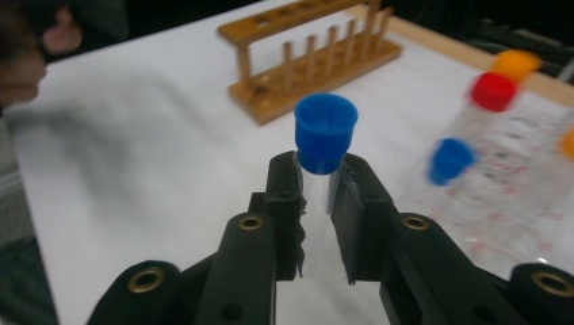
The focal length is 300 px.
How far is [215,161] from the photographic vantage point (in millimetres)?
283

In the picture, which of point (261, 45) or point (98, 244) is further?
point (261, 45)

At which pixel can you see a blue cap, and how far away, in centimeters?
(326, 133), 6.0 centimeters

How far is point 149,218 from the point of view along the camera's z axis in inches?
9.49

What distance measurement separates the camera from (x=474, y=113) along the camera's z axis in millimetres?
153

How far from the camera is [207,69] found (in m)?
0.392

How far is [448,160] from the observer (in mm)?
126

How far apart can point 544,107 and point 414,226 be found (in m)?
0.383

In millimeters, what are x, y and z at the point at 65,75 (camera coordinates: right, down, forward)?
(-292, -115, 387)

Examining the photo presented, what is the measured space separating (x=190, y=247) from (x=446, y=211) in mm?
178

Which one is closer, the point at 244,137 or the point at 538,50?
the point at 244,137

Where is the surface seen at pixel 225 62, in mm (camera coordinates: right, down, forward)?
(-84, -136, 404)

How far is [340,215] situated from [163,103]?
1.025ft

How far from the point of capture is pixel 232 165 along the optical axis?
11.00 inches

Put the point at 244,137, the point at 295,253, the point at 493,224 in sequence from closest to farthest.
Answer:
the point at 295,253, the point at 493,224, the point at 244,137

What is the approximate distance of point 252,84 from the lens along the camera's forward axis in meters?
0.341

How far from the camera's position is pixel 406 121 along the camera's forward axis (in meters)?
0.321

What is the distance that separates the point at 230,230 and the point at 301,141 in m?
0.026
